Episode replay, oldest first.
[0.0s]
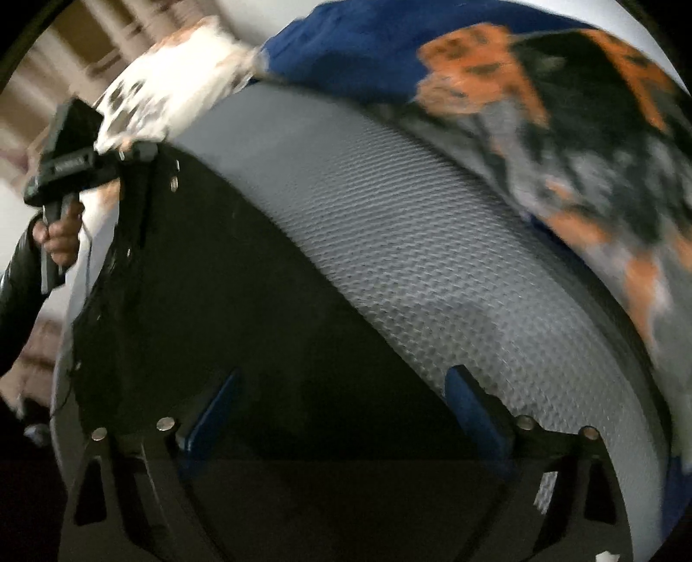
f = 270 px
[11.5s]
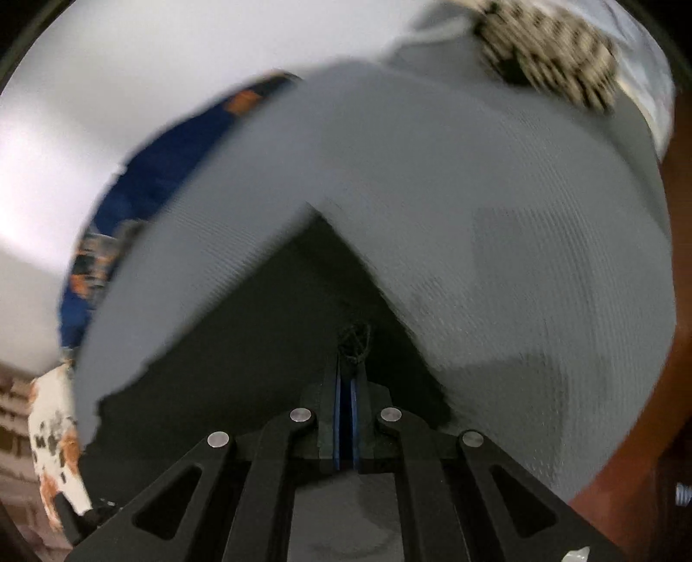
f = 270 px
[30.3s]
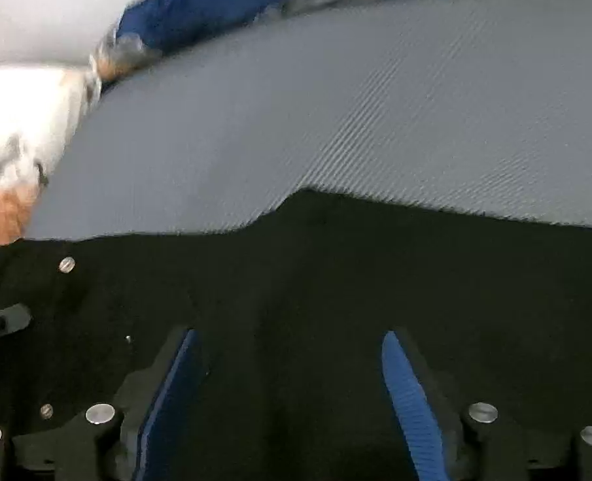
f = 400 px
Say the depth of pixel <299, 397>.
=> roughly 0.21 m
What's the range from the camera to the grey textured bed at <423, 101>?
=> roughly 0.29 m
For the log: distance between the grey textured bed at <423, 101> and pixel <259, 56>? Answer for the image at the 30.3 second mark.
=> roughly 0.21 m
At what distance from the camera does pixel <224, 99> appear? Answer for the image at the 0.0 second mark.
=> roughly 0.34 m
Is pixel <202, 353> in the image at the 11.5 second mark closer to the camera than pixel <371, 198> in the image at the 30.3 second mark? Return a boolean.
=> true
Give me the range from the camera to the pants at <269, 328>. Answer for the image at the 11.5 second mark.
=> roughly 0.20 m
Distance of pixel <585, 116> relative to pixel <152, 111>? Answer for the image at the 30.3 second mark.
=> roughly 0.46 m
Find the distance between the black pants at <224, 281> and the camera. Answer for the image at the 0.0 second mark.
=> roughly 0.17 m
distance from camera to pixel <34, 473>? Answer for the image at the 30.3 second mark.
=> roughly 0.06 m
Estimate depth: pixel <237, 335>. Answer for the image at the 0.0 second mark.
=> roughly 0.16 m
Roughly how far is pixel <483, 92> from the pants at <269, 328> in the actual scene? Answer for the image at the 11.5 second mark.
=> roughly 0.32 m
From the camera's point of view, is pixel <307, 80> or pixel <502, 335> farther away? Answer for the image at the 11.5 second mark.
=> pixel <307, 80>
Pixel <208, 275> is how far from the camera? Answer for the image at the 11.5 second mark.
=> roughly 0.26 m
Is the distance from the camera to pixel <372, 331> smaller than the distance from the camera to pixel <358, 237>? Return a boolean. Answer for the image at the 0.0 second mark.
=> true
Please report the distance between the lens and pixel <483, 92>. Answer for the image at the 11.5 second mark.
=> roughly 0.20 m
